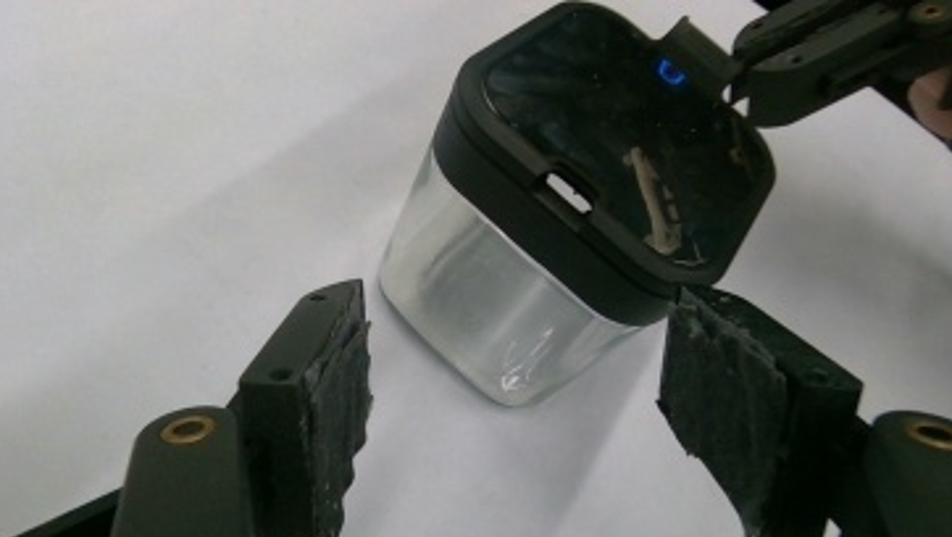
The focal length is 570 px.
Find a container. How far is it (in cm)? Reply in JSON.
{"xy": [593, 180], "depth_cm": 12.1}
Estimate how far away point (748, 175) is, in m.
0.140
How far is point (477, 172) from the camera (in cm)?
12.4
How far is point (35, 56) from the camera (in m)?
0.189
